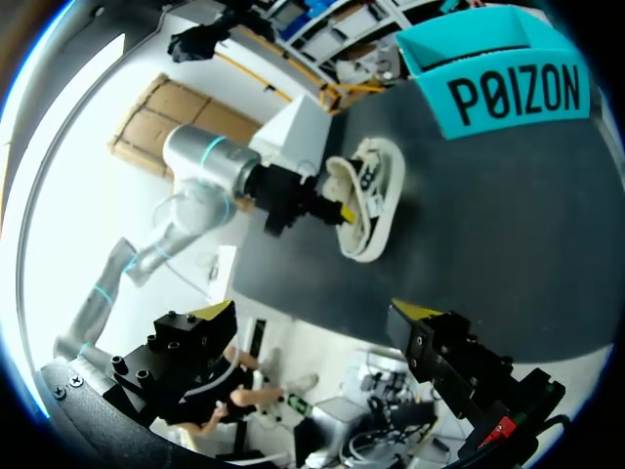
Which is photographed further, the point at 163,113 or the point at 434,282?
the point at 163,113

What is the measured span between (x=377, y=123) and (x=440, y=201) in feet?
1.002

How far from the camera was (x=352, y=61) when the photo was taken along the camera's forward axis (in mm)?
1726

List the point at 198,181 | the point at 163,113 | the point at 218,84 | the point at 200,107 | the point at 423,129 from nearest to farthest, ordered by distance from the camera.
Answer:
the point at 198,181
the point at 423,129
the point at 163,113
the point at 200,107
the point at 218,84

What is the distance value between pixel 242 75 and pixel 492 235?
7.965 ft

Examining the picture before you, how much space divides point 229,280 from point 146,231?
77.7 cm

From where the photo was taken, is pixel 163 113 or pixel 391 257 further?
pixel 163 113

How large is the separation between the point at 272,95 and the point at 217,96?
0.636 m

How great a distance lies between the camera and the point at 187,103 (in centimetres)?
123.4

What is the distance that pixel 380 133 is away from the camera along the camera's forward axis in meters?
0.466

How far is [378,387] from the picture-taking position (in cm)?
74.0

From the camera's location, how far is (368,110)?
1.739 feet

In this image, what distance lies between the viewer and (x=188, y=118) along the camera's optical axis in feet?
4.121

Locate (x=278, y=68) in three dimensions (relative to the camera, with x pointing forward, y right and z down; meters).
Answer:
(1.652, -0.370, -1.711)

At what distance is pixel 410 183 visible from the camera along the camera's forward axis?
0.359 m

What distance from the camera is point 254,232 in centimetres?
79.7

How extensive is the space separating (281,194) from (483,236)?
1.032ft

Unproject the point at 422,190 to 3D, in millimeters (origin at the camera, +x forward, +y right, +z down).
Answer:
(336, 197, -77)

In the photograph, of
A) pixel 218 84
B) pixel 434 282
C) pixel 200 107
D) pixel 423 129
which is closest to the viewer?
pixel 434 282

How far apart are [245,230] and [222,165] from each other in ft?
4.808

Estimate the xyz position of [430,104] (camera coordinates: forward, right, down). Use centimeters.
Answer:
(25.7, 19.3, -21.4)

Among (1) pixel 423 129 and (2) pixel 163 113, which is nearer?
(1) pixel 423 129

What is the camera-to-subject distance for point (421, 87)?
0.233m
